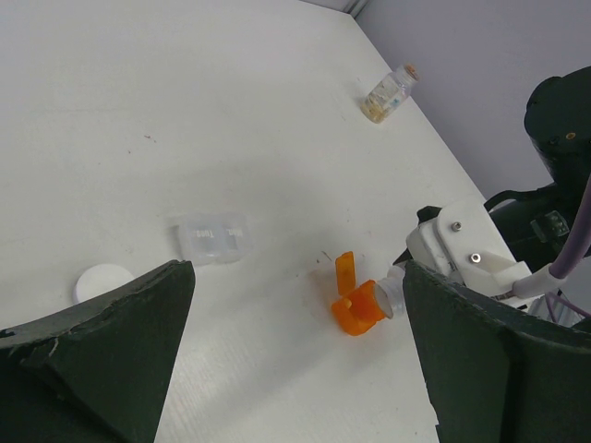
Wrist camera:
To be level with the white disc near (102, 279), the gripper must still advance 5.2 cm.
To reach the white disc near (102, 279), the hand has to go left.
